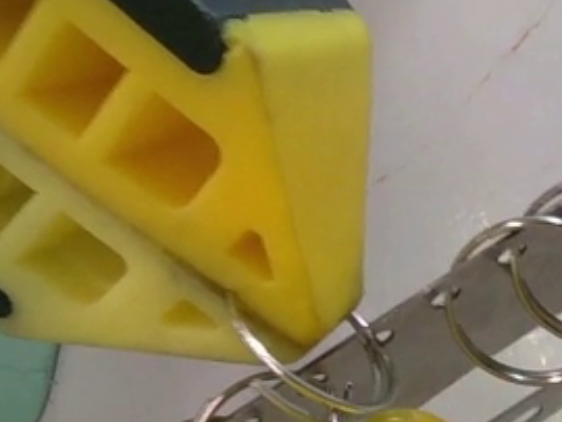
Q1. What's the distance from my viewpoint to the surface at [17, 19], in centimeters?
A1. about 8.8 centimeters

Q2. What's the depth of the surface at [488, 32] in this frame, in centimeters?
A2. about 28.5 centimeters

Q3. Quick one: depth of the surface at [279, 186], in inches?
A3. about 3.3 inches

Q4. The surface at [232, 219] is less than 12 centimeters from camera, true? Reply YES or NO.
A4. YES

